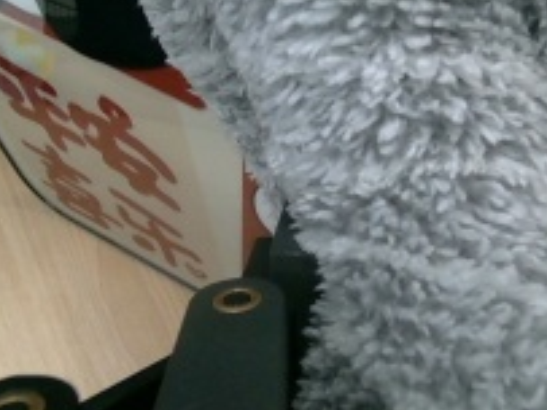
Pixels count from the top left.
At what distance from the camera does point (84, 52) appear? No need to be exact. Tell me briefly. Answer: About 20 centimetres.
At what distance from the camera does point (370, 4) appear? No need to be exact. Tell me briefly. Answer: About 7 centimetres.
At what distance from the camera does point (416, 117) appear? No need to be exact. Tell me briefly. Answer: About 7 centimetres.
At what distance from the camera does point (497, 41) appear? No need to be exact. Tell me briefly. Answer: About 7 centimetres.
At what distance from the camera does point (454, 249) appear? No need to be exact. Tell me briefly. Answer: About 7 centimetres.
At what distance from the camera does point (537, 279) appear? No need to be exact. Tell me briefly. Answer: About 7 centimetres.
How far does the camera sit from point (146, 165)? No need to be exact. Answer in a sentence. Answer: I'd estimate 23 centimetres.
